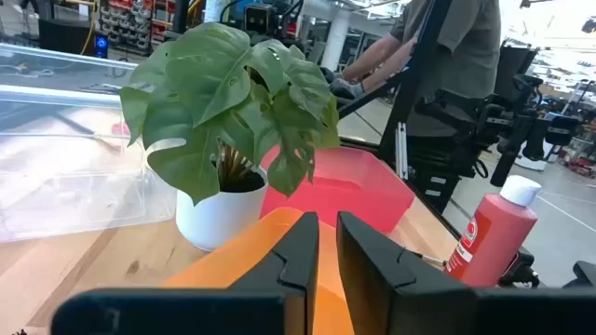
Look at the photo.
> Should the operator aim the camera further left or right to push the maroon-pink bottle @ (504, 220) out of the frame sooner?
left
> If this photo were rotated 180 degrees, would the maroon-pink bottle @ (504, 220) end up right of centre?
no
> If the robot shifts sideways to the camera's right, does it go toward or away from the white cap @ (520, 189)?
toward
